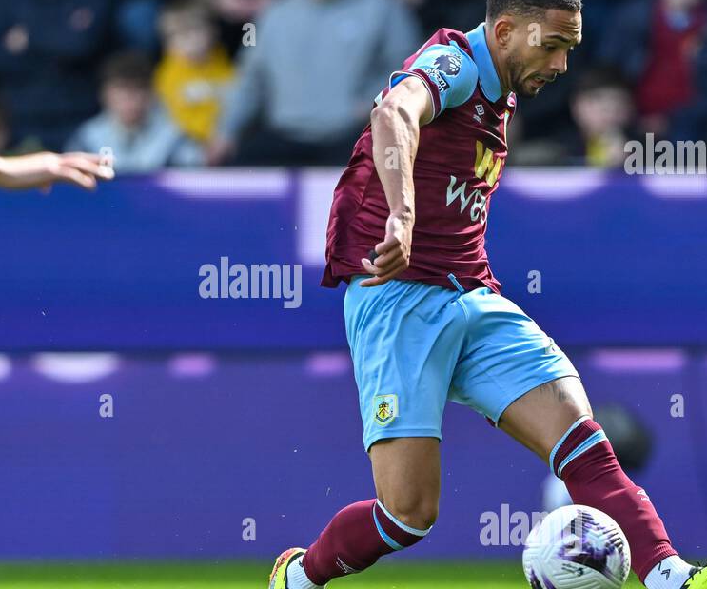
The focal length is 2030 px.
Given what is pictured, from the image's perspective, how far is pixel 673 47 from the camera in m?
12.0

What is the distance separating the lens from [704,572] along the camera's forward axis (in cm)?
592

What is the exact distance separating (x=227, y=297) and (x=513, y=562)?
187cm

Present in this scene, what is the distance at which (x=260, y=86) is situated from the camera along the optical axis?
11.8m

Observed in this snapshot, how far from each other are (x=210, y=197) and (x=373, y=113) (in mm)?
4154

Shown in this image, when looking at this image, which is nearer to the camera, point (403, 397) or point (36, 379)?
point (403, 397)

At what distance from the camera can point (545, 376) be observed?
20.7 feet

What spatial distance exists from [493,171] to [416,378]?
764mm

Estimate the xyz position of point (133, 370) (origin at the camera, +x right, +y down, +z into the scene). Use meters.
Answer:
(-1.06, 0.37, 9.73)

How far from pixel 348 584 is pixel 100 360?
5.30ft

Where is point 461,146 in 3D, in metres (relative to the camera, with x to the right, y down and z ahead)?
(0.34, -0.47, 6.42)

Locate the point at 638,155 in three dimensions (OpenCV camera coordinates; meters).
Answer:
(1.51, -0.74, 10.92)

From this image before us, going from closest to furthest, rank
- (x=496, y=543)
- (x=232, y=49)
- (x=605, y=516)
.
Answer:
(x=605, y=516)
(x=496, y=543)
(x=232, y=49)

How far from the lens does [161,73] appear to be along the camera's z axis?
12.2 metres

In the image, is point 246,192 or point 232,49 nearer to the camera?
point 246,192

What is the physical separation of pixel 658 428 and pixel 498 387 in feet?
11.5

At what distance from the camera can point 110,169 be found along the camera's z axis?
4.64 meters

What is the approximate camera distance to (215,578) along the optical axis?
368 inches

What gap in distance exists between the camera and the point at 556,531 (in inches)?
240

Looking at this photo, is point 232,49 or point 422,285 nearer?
point 422,285

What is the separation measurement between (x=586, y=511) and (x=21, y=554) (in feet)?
13.9

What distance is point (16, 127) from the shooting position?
12002 millimetres

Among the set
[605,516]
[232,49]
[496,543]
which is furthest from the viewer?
[232,49]
